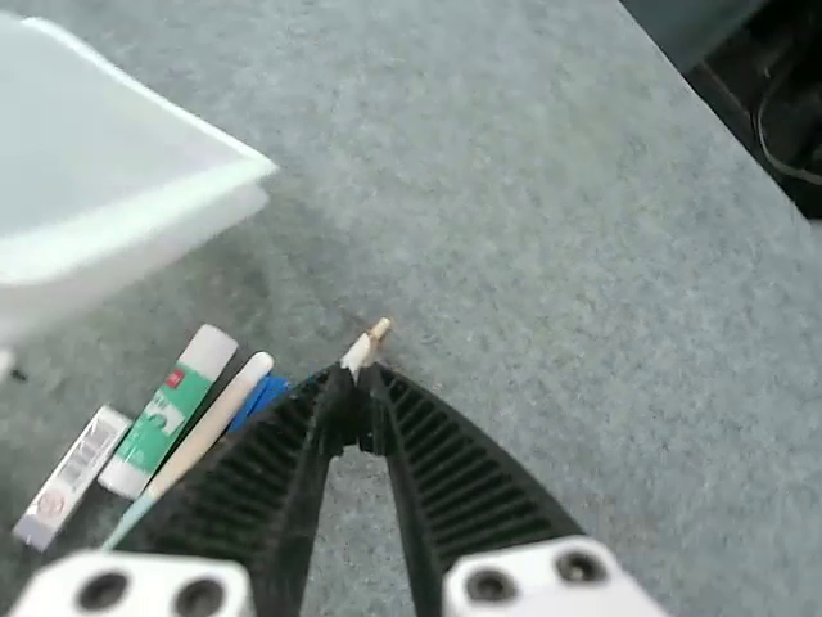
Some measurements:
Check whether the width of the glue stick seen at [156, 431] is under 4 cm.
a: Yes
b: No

a: Yes

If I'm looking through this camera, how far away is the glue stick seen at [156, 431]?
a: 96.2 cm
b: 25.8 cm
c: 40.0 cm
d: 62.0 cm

b: 25.8 cm

